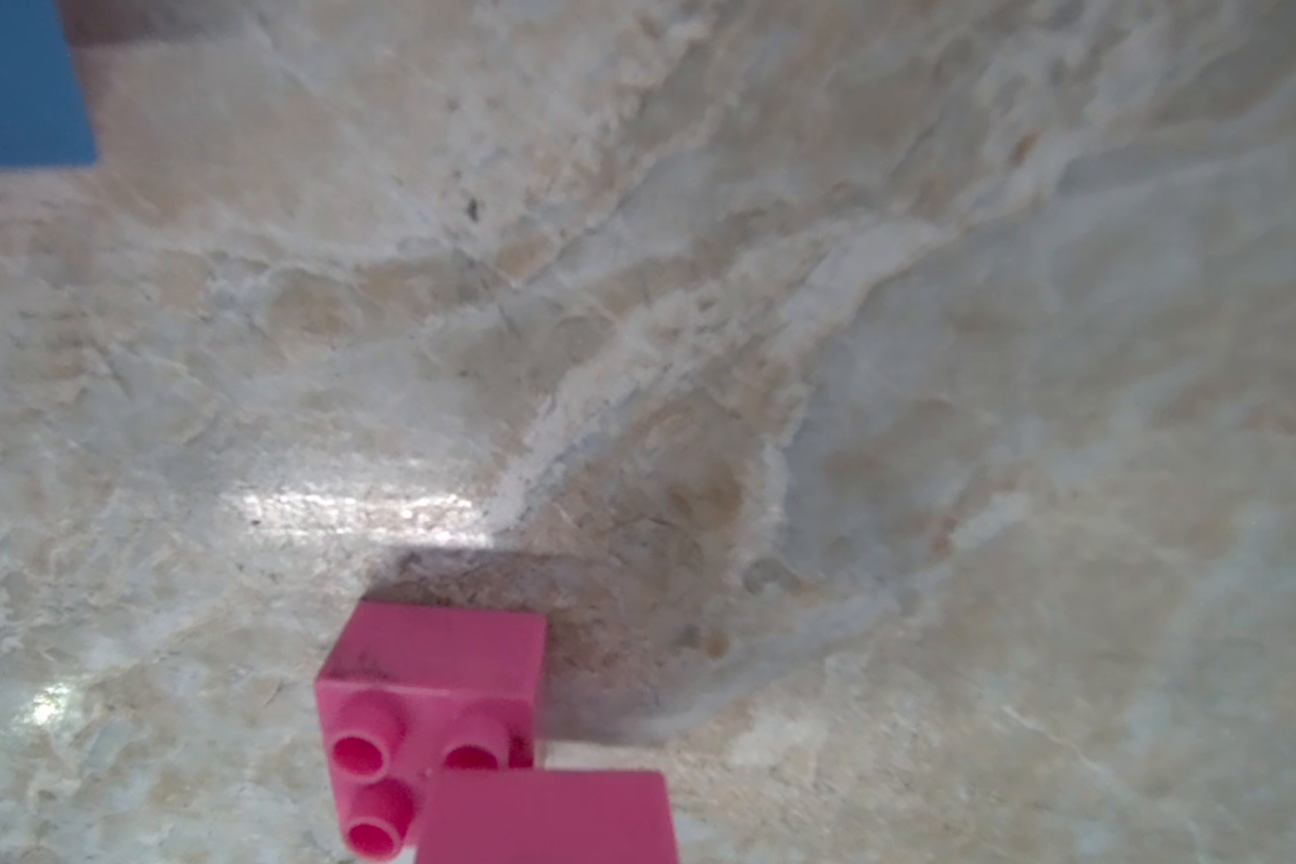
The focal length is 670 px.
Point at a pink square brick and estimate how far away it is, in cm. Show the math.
Pixel: (427, 680)
Endpoints: (321, 727), (534, 742)
Size in pixels = √((534 - 321)² + (742 - 727)²) = 214 px
True size ≈ 3.1 cm
Distance from the camera = focal length × true size / size in pixels = 670 × 3.1 / 214 = 9.7 cm
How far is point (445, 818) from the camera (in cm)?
8.1
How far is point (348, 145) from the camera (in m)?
0.081
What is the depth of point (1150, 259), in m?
0.079
